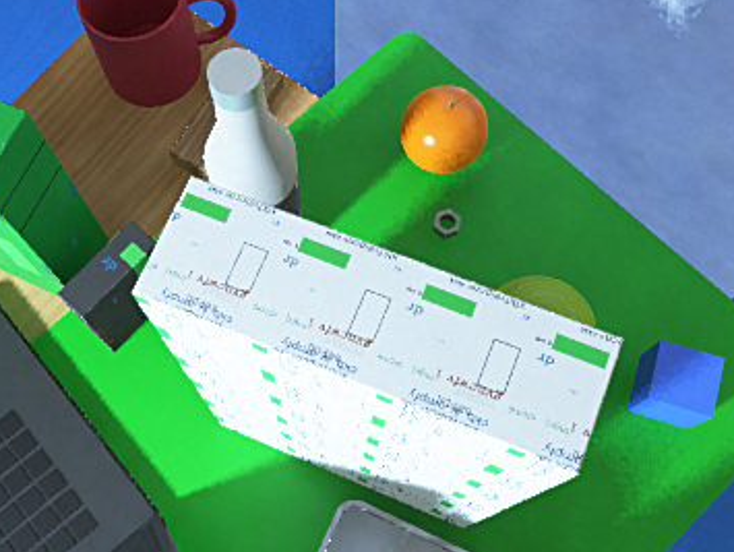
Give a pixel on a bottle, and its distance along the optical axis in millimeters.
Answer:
[249,135], 504 millimeters

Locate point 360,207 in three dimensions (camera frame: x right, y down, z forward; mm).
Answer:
(-6, -54, 697)

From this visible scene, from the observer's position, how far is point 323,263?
14.02 inches

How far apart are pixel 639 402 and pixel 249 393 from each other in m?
0.304

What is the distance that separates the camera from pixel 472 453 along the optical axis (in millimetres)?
372

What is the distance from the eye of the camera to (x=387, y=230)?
69.1 centimetres

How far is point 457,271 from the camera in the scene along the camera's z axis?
68.1 cm

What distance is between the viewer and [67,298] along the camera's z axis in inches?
22.29

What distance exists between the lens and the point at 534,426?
336mm

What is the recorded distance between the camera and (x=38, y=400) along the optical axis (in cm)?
62.0

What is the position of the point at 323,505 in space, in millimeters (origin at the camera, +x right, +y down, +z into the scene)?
(-31, 166, 615)

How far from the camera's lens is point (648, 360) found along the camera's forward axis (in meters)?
0.637

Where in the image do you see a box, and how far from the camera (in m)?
[112,288], 0.571 m
